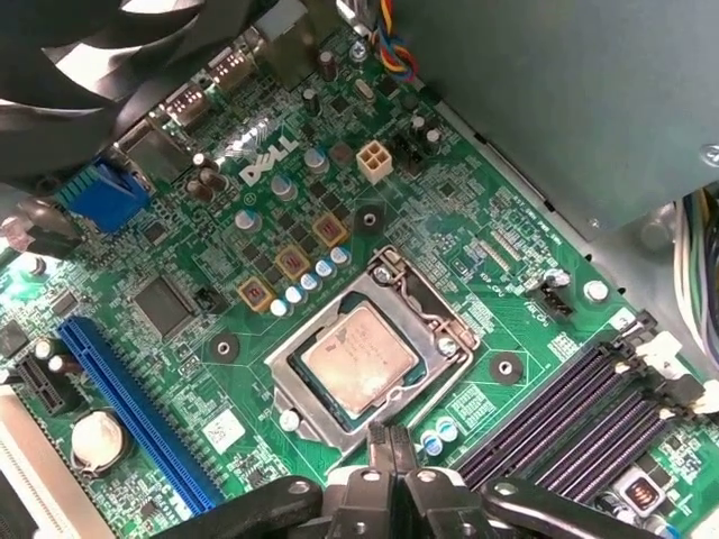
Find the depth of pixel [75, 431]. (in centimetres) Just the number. 16.3
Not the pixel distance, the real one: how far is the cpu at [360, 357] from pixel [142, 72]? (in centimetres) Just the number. 11.3
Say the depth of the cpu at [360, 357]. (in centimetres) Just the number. 16.0
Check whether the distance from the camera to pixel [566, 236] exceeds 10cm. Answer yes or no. yes
